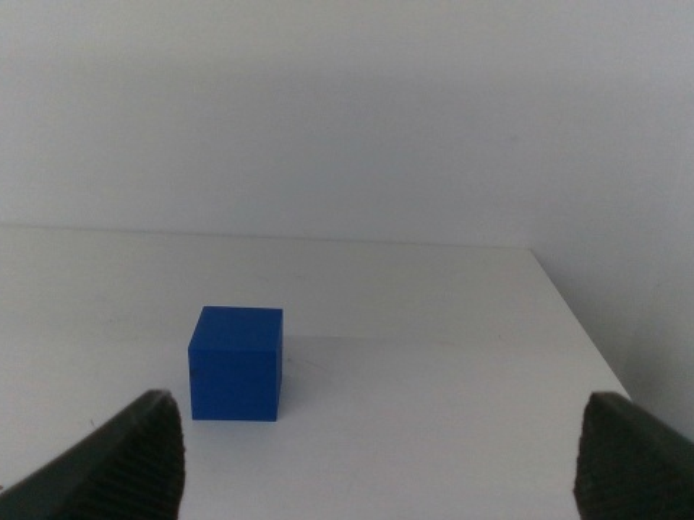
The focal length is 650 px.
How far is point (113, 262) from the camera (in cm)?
59.4
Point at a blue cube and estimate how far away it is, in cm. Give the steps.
Position in the image: (236, 345)
Opposite edges: (234, 418), (236, 307)
Size in pixels = sqrt((236 - 234)**2 + (418 - 307)**2) = 111 px
True size ~ 6.8 cm
Distance from the camera = focal length * true size / size in pixels = 650 * 6.8 / 111 = 39.8 cm
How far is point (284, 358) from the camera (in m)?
0.46
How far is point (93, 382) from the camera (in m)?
0.42
